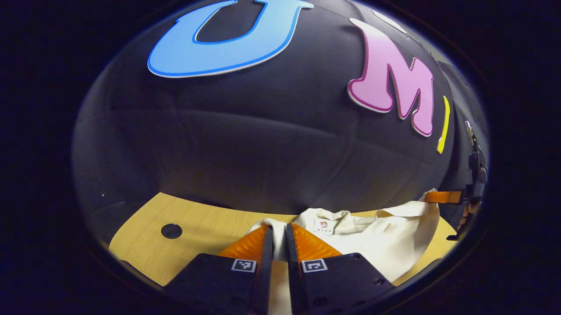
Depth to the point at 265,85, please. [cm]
18.3 cm

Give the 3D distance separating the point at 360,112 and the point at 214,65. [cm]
25.8 cm

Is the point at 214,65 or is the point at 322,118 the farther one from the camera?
the point at 322,118

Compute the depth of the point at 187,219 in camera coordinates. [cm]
26.3 cm

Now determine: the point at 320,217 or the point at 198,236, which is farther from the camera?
the point at 320,217

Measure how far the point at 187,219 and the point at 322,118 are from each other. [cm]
39.3 cm

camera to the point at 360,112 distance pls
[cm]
21.0 cm

